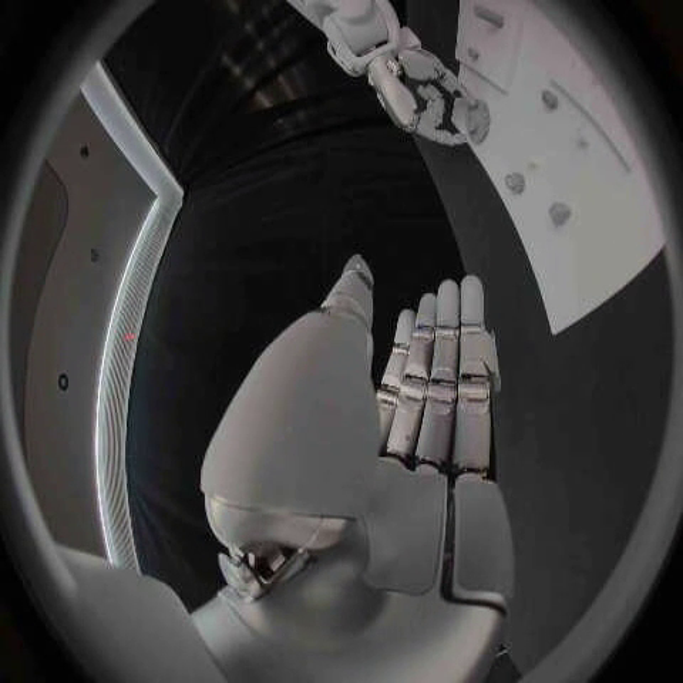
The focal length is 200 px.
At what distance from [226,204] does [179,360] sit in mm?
831

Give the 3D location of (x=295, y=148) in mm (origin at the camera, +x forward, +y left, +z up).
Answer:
(1042, 340, 1053)

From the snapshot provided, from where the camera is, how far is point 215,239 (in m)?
0.931

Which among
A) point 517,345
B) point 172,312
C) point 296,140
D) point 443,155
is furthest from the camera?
point 296,140

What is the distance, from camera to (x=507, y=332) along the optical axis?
0.237 meters

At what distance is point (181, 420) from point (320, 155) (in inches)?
53.88

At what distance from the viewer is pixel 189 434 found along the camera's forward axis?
2.044ft

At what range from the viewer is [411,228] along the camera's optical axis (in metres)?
0.731

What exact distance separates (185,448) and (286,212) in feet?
3.297

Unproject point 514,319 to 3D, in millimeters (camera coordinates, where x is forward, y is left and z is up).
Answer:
(219, -249, 26)

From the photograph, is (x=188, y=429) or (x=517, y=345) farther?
(x=188, y=429)

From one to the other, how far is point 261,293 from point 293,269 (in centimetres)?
16.7

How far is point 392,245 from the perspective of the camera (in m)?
0.747

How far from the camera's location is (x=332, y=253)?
782mm

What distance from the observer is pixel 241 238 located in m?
0.893

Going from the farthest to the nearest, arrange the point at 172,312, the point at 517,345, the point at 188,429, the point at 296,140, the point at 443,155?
the point at 296,140, the point at 172,312, the point at 188,429, the point at 443,155, the point at 517,345

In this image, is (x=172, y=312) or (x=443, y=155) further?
(x=172, y=312)

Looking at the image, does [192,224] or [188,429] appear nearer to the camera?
[188,429]

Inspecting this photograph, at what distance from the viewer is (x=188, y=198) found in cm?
113.4

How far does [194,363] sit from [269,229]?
645mm

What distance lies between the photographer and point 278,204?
2.998 feet

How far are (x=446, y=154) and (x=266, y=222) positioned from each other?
0.864 metres

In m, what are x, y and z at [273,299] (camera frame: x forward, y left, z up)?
(0.769, 0.297, 0.140)
